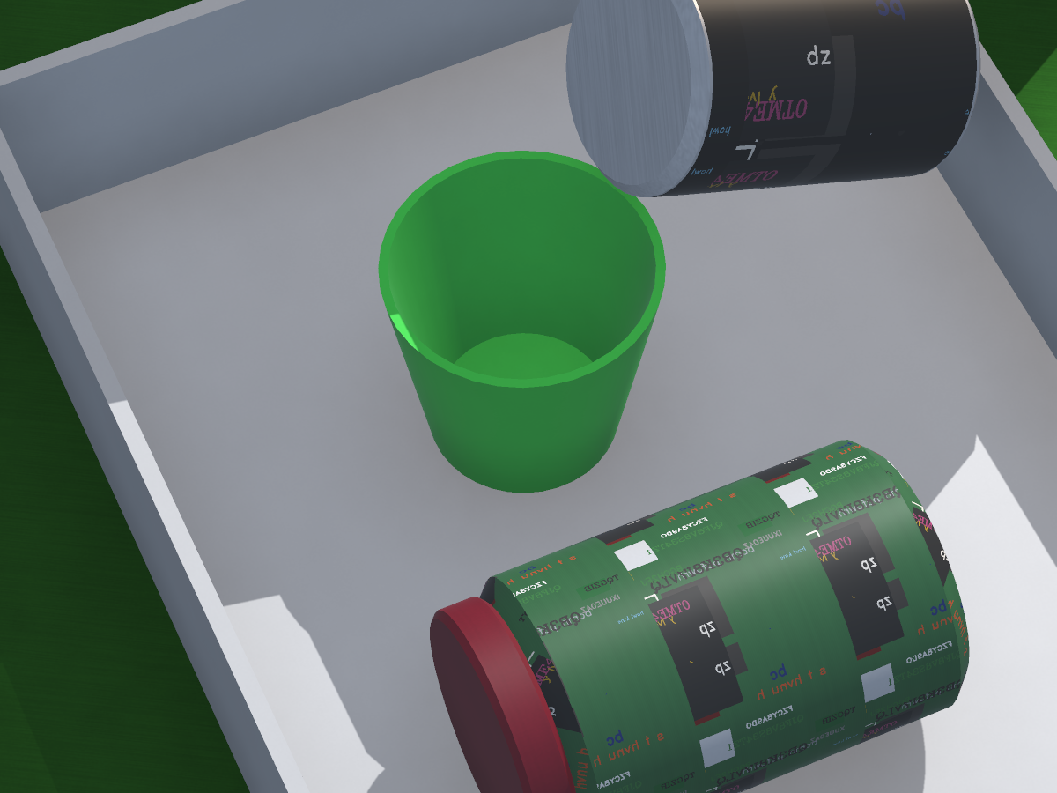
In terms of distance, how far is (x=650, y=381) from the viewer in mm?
1253

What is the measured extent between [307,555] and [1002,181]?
0.825ft

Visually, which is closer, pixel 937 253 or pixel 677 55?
pixel 677 55

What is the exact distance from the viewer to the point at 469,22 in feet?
4.29

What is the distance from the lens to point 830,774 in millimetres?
1177

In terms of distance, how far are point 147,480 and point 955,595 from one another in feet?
0.78

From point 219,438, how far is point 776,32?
227 millimetres

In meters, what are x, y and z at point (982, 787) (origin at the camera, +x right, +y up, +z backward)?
(0.137, -0.118, -1.174)

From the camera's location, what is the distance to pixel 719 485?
123.2 centimetres

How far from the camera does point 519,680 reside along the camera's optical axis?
1102 mm

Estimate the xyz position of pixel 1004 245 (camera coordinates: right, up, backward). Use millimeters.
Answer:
(154, 49, -1264)

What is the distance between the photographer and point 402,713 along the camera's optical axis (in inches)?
46.80

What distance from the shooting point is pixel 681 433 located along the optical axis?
4.076 ft

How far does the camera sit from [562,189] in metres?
1.21

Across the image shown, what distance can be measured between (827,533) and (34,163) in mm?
308

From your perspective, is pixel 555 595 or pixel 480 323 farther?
pixel 480 323
